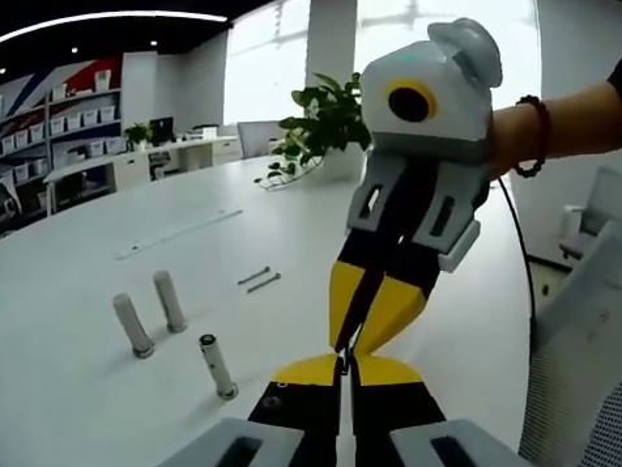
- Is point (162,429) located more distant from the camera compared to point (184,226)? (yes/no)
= No
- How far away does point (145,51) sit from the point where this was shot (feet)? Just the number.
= 12.7
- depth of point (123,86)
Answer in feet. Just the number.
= 12.4
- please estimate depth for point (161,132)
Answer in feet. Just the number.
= 10.5
